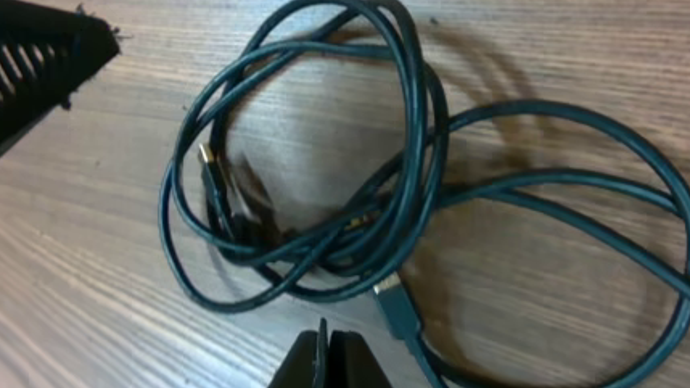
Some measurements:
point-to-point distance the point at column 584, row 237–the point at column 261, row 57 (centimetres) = 17.3
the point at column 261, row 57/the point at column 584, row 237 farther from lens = point at column 261, row 57
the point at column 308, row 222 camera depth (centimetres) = 26.4
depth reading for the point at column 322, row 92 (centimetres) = 25.8
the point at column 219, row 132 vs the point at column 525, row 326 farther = point at column 219, row 132
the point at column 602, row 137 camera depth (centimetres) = 19.8
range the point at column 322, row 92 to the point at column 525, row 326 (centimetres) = 14.0
